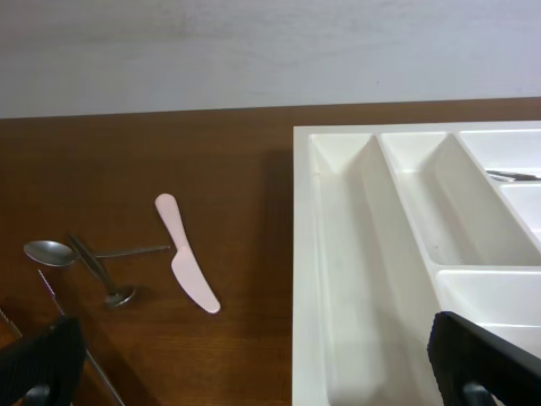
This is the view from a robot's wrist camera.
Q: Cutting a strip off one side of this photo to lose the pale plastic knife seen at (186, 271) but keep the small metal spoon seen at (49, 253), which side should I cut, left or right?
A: right
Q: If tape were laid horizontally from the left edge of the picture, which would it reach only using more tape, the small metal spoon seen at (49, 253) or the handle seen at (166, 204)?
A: the handle
